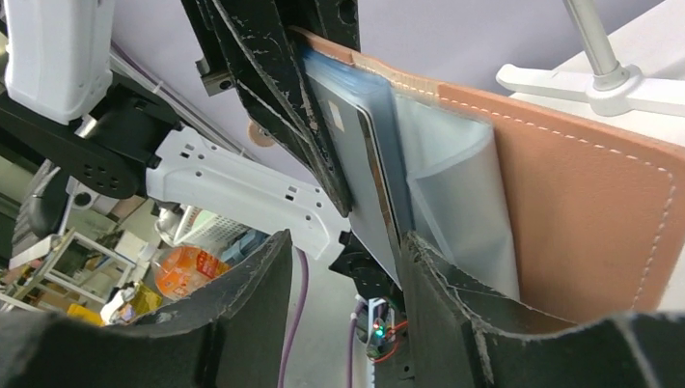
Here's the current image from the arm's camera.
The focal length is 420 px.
Prompt: If you stretched a string from the spot at (x=13, y=281) straight to the spot at (x=405, y=252), how long would it be?
A: 99 inches
B: 910 inches
C: 207 inches
D: 434 inches
Response: C

Prompt: What's nearer the camera in this picture, the spot at (x=631, y=325) or the spot at (x=125, y=103)?
A: the spot at (x=125, y=103)
B: the spot at (x=631, y=325)
Response: B

Prompt: Using depth, how far is the spot at (x=25, y=281) from the spot at (x=631, y=325)?
A: 65 inches
B: 203 inches
C: 115 inches
Response: B

Prompt: What is the depth value of the spot at (x=366, y=173)?
A: 4 inches
B: 6 inches
C: 8 inches
Response: B

Prompt: Which is nearest the camera out of the spot at (x=405, y=252) and the spot at (x=25, y=281)?
A: the spot at (x=25, y=281)
B: the spot at (x=405, y=252)
Response: B

Prompt: How far away from the viewer does the spot at (x=13, y=281) sit?
A: 276 inches
B: 467 inches
C: 163 inches
Response: C

Prompt: how far is the spot at (x=125, y=103) from the spot at (x=513, y=65) in real life
A: 5 inches
B: 21 inches
C: 10 inches
D: 3 inches
Response: B

Prompt: Determine whether the spot at (x=513, y=65) is positioned at a distance of less than 30 inches from the camera.
A: No
B: Yes
Response: B

